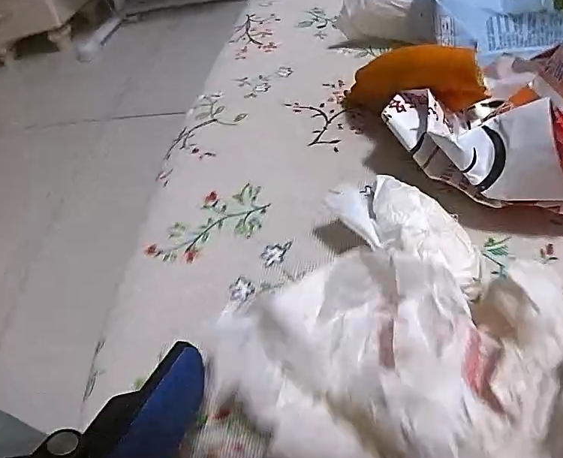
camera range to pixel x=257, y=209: 7.4 in
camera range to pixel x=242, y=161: 8.2 in
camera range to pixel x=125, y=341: 6.3 in
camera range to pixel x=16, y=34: 51.8 in
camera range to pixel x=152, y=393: 3.7 in
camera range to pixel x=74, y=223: 34.0 in
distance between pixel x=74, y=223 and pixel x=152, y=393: 33.9 in
